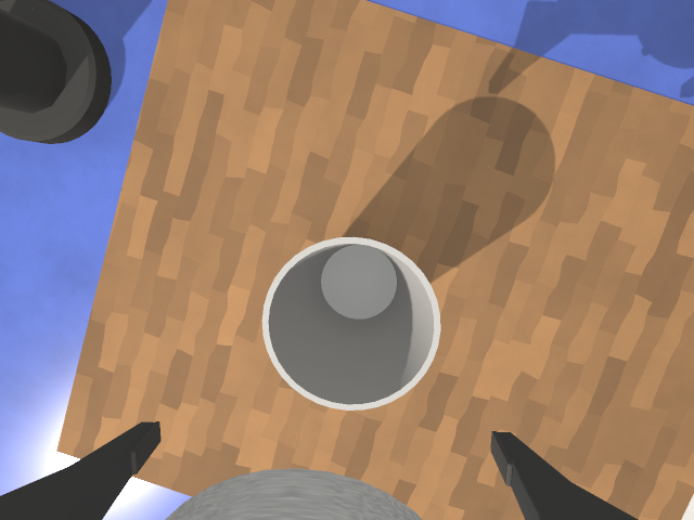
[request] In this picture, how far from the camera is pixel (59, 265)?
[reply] The camera is 34.8 centimetres from pixel (59, 265).
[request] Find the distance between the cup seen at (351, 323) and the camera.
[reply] 32.7 centimetres.
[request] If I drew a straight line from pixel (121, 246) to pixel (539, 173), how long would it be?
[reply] My estimate is 28.9 centimetres.
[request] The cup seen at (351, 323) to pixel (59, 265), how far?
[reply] ~21.4 centimetres
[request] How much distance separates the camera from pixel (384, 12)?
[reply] About 31.0 centimetres.
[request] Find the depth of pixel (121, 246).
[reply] It's 34.2 centimetres away.
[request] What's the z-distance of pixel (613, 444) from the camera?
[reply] Roughly 34.1 centimetres.
